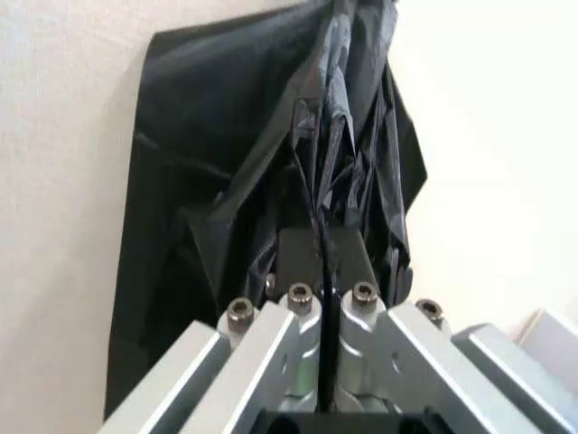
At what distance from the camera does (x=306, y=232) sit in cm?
12.3

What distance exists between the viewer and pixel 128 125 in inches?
8.36

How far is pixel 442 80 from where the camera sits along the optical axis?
325 mm

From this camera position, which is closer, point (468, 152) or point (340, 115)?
point (340, 115)

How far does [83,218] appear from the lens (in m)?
0.22

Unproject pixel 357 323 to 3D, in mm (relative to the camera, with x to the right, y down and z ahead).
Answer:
(20, 23, 87)

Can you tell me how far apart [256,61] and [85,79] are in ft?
0.37

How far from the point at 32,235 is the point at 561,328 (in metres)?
1.11

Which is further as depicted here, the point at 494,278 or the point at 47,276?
the point at 494,278

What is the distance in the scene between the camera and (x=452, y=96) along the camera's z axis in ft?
1.12

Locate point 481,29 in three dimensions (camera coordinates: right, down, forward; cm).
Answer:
(21.3, -15.8, 31.9)

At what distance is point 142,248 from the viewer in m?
0.21

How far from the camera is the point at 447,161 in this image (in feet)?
1.27

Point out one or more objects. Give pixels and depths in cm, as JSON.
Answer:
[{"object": "garbage bag", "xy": [270, 181], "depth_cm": 14.4}]

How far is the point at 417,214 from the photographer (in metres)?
0.40

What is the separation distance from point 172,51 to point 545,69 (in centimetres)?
48.1

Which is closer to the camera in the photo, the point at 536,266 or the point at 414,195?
the point at 414,195

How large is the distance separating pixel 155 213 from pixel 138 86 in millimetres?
69
